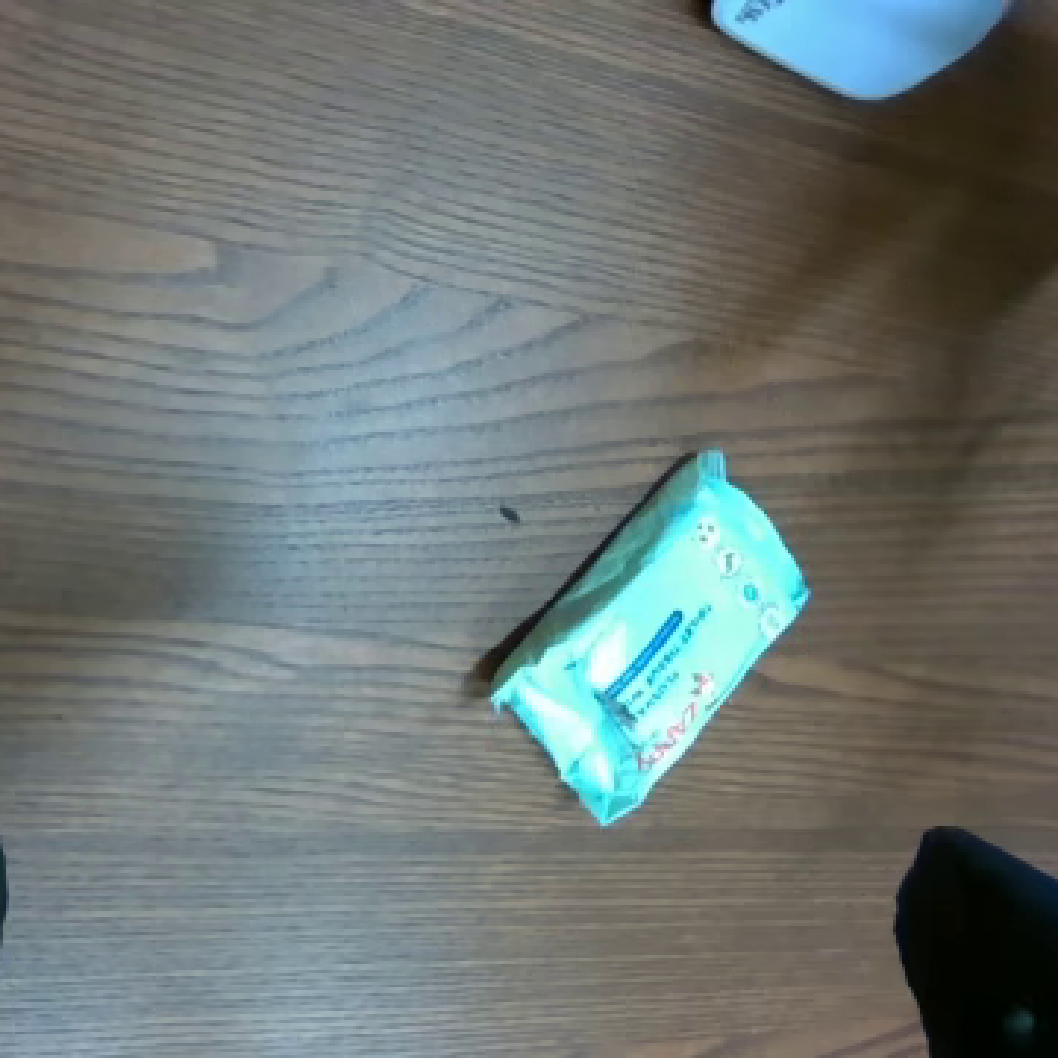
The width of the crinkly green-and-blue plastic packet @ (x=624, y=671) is 2.7 inches.
